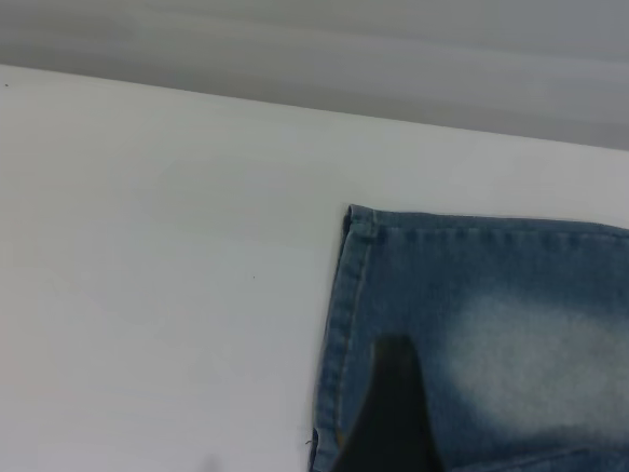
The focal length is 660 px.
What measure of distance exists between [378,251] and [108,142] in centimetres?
21.1

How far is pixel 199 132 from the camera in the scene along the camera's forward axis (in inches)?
19.69

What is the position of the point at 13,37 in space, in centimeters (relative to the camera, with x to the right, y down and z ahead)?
(-23.9, -15.8, 53.3)

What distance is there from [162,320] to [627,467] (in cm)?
30.3

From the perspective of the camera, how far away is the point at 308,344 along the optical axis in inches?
17.25

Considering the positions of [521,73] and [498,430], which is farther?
[521,73]

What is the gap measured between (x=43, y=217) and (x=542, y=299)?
1.147ft

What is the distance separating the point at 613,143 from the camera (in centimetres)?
61.8

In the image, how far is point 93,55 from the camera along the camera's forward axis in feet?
1.79

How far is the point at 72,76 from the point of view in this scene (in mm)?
505

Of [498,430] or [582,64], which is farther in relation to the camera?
[582,64]

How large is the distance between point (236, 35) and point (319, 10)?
2.75 inches

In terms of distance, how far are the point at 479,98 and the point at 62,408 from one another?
0.41m

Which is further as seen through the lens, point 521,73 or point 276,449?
point 521,73

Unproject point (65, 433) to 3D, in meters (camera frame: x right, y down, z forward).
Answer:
(-0.146, 0.116, 0.392)

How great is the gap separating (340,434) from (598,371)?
0.18 meters

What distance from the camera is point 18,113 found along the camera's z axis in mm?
484

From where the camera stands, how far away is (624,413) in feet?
1.45

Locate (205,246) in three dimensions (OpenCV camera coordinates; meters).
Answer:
(-0.076, 0.008, 0.459)

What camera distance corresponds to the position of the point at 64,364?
0.41m

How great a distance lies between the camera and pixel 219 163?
491 mm
